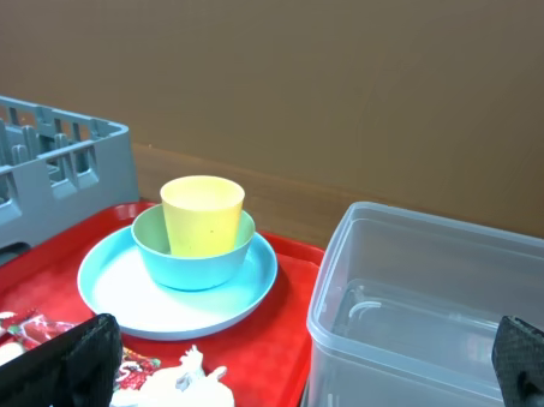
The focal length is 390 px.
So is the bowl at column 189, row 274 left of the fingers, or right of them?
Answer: left
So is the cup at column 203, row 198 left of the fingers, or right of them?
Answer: left
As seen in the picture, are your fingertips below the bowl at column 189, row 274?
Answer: yes
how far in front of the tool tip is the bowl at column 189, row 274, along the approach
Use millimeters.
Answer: approximately 213 mm
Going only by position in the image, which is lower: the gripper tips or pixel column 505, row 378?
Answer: pixel column 505, row 378
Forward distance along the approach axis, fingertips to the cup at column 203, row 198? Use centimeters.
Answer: approximately 25.8 cm
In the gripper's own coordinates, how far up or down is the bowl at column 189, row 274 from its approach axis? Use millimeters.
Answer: 141 mm down
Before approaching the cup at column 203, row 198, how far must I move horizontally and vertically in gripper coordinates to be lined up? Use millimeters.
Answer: 99 mm left; 88 mm down
